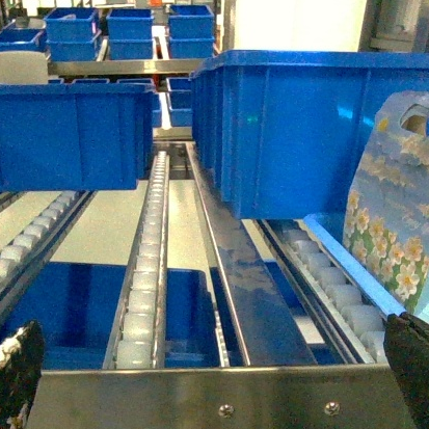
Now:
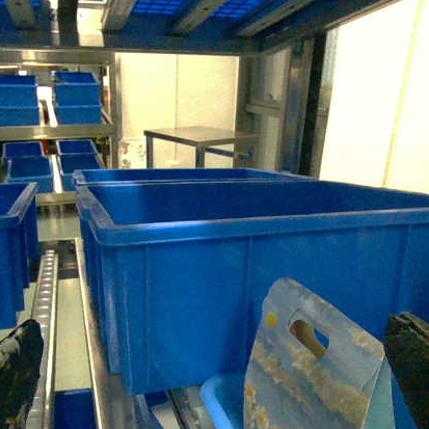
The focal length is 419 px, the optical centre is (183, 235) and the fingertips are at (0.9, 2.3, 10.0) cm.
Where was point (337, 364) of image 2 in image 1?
out of view
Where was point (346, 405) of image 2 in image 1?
out of view
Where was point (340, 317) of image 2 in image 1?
out of view
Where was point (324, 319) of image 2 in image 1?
out of view
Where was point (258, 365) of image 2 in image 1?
[364, 173]
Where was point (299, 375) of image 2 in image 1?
[406, 158]
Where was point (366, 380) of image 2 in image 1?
out of view
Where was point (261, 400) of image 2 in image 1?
[363, 203]
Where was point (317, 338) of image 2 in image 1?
[428, 125]
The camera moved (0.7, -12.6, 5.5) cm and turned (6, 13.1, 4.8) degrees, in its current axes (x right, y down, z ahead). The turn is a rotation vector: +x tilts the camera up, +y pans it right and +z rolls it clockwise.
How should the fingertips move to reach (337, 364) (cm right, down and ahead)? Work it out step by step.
Same point in image 1: out of view, so can't triangulate
Depth by eye ≈ 24.7 cm
Right of the camera = (x - centre x) * depth / focal length = (337 - 183) * 24.7 / 419 = 9.1 cm
Down from the camera = (y - centre y) * depth / focal length = (364 - 235) * 24.7 / 419 = 7.6 cm
Offset = (right, down, depth) - fingertips = (9.1, 7.6, 24.7) - (0.9, 2.3, 10.0) = (8.2, 5.3, 14.7) cm
Is that point where the fingertips would close? no
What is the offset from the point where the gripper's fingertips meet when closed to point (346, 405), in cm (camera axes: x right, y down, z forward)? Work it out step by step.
Same point in image 1: out of view, so can't triangulate
Depth by eye ≈ 23.7 cm
Right of the camera ≈ 9.3 cm
Down from the camera ≈ 9.8 cm
Offset = (right, down, depth) - fingertips = (9.3, 9.8, 23.7) - (0.9, 2.3, 10.0) = (8.4, 7.5, 13.7) cm
Is that point where the fingertips would close? no
